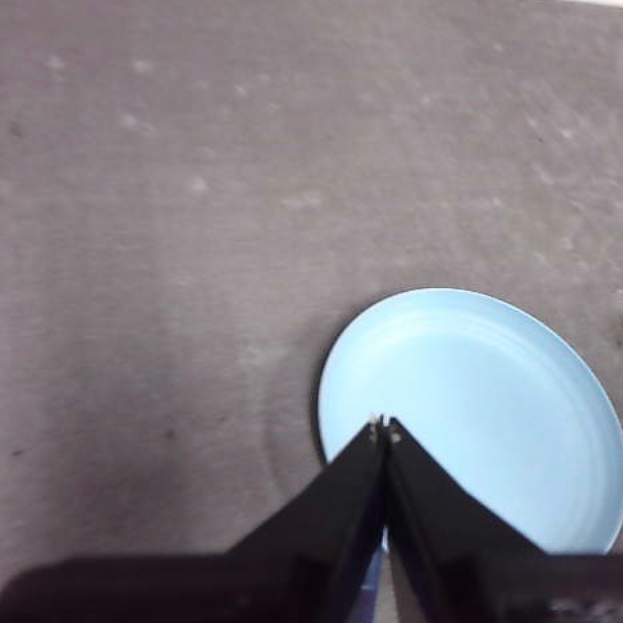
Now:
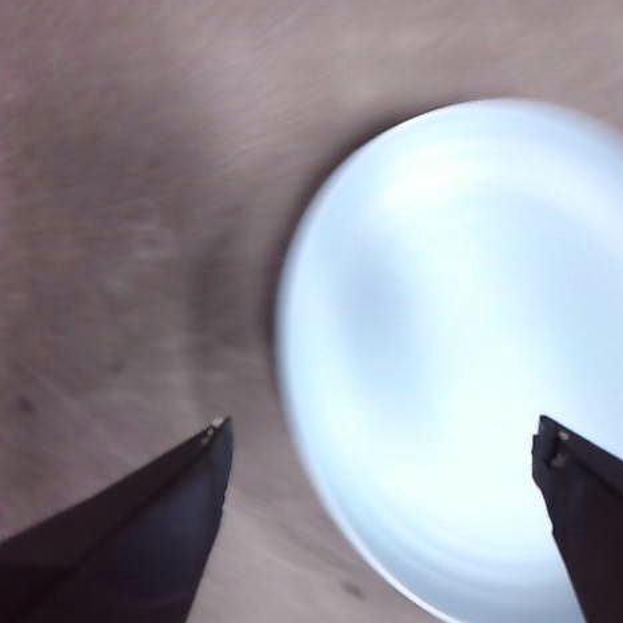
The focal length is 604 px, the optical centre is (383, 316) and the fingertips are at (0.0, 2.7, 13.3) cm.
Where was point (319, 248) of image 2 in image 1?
[343, 359]
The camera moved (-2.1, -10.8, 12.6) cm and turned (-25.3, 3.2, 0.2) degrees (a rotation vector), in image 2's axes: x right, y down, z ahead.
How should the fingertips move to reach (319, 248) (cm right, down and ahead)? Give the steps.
Same point in image 1: (343, 359)
Lens distortion: small
Without the rotation = (343, 359) rotated by (25.3, -3.2, -0.2) degrees = (304, 81)
Parallax in y = 81 - 248 = -167 px
Pixels from centre = 81 - 316 = -235 px
Depth = (focal length * move down - pixels from centre * move ahead) / parallax = (604 * (-10.8) - (-235) * 12.6) / (-167) = (-6523.2 - (-2961)) / (-167) = -3562.2 / (-167) = 21.3 cm
Right of the camera = (x - centre x) * depth / focal length = (319 - 383) * 21.3 / 604 = -2.3 cm
Down from the camera = (y - centre y) * depth / focal length = (248 - 316) * 21.3 / 604 = -2.4 cm
Offset = (right, down, depth) - fingertips = (-2.3, -2.4, 21.3) - (0.0, 2.7, 13.3) = (-2.3, -5.1, 8.0) cm
Would the fingertips close on that exact spot? no
